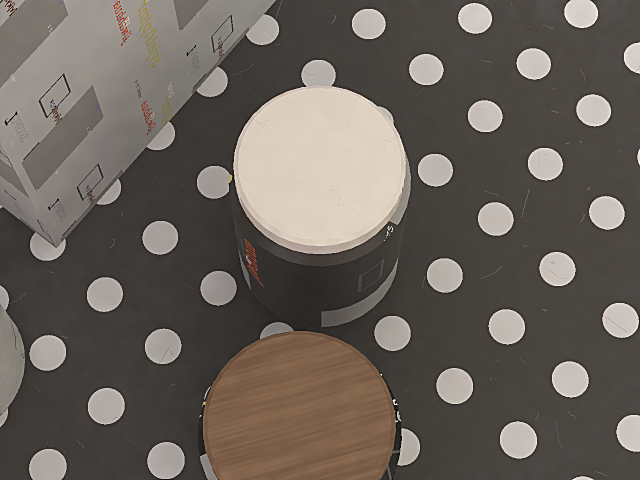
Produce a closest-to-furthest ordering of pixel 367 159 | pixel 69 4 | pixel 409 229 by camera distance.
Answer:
1. pixel 69 4
2. pixel 367 159
3. pixel 409 229

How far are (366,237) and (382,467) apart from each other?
0.10 metres

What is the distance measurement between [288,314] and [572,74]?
0.667 ft

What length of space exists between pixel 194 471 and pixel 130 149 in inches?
6.53

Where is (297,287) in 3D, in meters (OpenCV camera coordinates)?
(-0.010, 0.022, 0.673)

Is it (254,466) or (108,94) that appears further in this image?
(108,94)

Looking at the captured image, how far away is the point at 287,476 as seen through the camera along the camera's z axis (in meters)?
0.59

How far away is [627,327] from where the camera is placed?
0.74 metres

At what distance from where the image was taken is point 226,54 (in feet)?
2.57

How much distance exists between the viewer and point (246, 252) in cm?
67.8

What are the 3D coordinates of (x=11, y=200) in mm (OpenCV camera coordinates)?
(-151, -19, 722)

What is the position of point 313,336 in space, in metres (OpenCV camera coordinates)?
(-0.003, 0.040, 0.610)

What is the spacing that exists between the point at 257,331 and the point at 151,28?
16.1 cm

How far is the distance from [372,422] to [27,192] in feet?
0.65

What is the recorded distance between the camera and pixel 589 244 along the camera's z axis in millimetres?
752

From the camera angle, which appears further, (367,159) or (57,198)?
(57,198)

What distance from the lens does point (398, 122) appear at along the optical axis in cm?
77.4

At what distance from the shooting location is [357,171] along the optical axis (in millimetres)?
631

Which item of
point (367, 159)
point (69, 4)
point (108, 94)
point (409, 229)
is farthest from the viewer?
point (409, 229)

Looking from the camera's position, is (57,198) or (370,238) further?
(57,198)

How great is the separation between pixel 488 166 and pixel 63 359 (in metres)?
0.24

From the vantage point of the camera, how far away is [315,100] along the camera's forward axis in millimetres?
641

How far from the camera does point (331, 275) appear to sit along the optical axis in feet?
2.14
